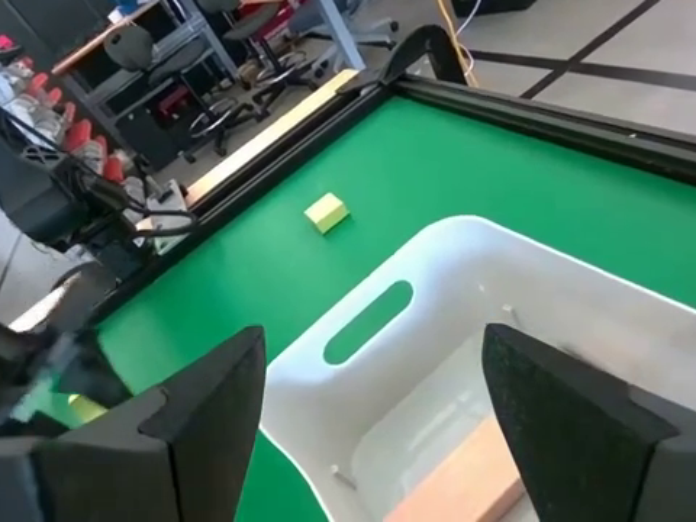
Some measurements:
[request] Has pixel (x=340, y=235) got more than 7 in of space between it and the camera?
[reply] yes
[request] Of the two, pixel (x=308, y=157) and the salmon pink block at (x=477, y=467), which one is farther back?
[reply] I'd go with pixel (x=308, y=157).
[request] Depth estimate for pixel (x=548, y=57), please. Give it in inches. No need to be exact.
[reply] Its depth is about 83 in.
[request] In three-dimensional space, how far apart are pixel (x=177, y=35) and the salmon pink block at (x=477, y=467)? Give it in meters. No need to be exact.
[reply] Best guess: 3.70 m.
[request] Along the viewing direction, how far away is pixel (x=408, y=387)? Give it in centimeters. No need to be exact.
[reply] It's roughly 26 cm from the lens.
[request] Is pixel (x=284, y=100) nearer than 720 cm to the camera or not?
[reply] yes
